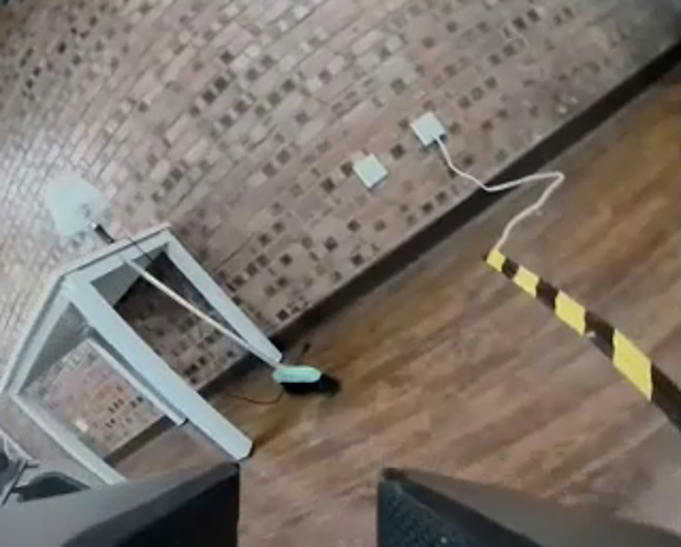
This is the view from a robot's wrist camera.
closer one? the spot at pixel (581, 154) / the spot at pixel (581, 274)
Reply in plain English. Depth-wise, of the spot at pixel (581, 154) and the spot at pixel (581, 274), the nearer is the spot at pixel (581, 274).
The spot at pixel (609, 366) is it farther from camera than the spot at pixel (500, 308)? no
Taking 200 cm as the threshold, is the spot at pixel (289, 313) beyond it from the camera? no
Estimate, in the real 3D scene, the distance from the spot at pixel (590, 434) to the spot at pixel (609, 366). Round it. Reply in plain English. A string stretched from the spot at pixel (590, 434) to the spot at pixel (609, 366) would measure 12 cm.
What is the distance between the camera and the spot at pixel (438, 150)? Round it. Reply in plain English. The camera sees the spot at pixel (438, 150) at a depth of 111 cm.
